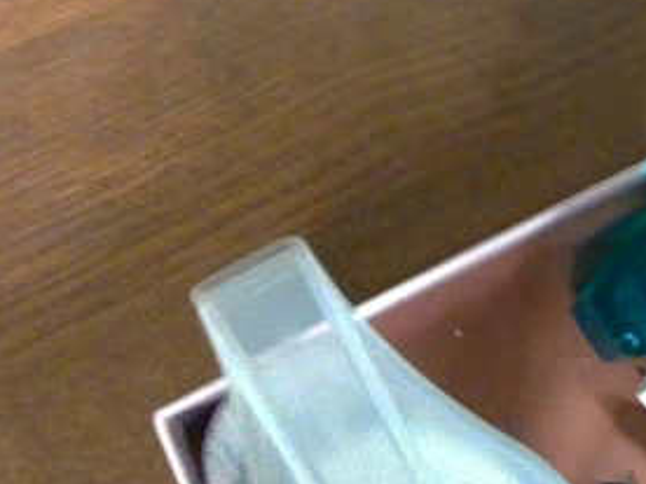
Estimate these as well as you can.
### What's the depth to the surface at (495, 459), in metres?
About 0.075 m.

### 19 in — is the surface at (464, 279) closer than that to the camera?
Yes.

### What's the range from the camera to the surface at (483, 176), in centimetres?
About 25.9 cm.

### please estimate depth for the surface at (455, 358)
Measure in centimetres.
About 23.9 cm.

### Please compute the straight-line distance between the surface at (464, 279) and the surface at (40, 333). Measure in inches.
About 5.3 in.

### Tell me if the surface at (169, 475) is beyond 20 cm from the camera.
Yes.

